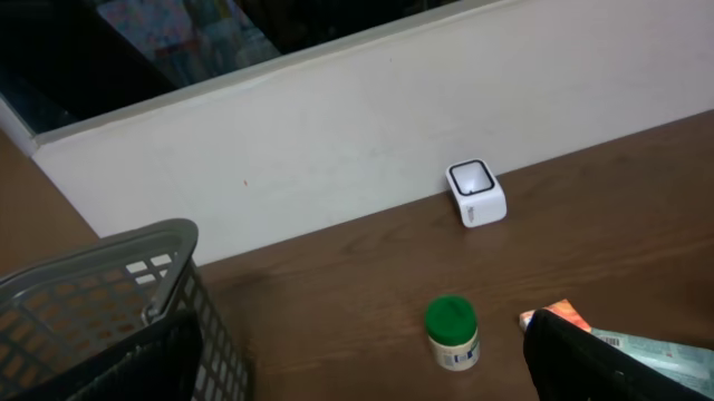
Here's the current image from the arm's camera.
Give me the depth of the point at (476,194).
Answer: around 0.686m
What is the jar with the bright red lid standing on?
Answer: The jar's lid is actually green, not red, and it stands on a brown wood-grain surface.
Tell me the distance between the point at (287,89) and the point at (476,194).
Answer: around 0.408m
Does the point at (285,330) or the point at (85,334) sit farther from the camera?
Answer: the point at (285,330)
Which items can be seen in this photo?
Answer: A plastic basket, a small white device with a dark-edged square on it, a small jar with a lid, an orange-and-white item and a pale green packet are on a brown wood-grain surface by a white wall, with dark gripper fingers at the bottom edge.
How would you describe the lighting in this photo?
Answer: The lighting is fairly dim, with the wooden surface and the area at the top left looking especially dark.
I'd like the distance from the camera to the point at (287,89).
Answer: around 0.678m
